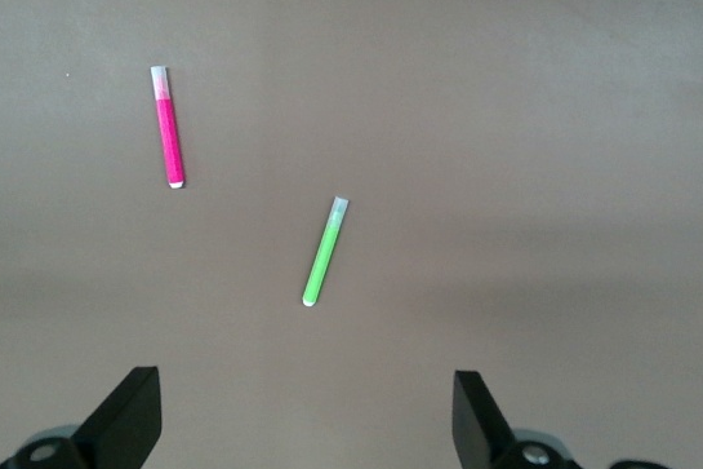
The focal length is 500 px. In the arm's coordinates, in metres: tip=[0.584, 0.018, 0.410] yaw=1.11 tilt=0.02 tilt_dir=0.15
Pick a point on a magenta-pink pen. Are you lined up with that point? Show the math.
Magenta-pink pen: at (174, 167)
Where the gripper would land: (328, 206)
Offset right in the picture ≈ -0.170 m
Offset up in the picture ≈ 0.048 m
Picture right, in the arm's axes = (cos(yaw), sin(yaw)) = (cos(1.11), sin(1.11)) = (0.445, 0.896)
Picture up, in the arm's axes = (-sin(yaw), cos(yaw)) = (-0.896, 0.445)
Move = offset right × picture right + offset up × picture up = -0.170 × (0.445, 0.896) + 0.048 × (-0.896, 0.445) = (-0.119, -0.131) m
New position = tip + move = (0.584, 0.018) + (-0.119, -0.131) = (0.465, -0.113) m
Distance to move = √((-0.119)² + (-0.131)²) = 0.177 m
Lined up (within 0.02 m)? 0.177 ≥ 0.02, so no
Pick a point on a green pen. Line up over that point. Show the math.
Green pen: at (339, 204)
Where the gripper would land: (328, 206)
Offset right in the picture ≈ 0.013 m
Offset up in the picture ≈ 0.003 m
Picture right, in the arm's axes = (cos(yaw), sin(yaw)) = (cos(1.11), sin(1.11)) = (0.445, 0.896)
Picture up, in the arm's axes = (-sin(yaw), cos(yaw)) = (-0.896, 0.445)
Move = offset right × picture right + offset up × picture up = 0.013 × (0.445, 0.896) + 0.003 × (-0.896, 0.445) = (0.003, 0.013) m
New position = tip + move = (0.584, 0.018) + (0.003, 0.013) = (0.587, 0.031) m
Distance to move = √(0.003² + 0.013²) = 0.013 m
Lined up before moving (within 0.02 m)? 0.013 < 0.02, so yes
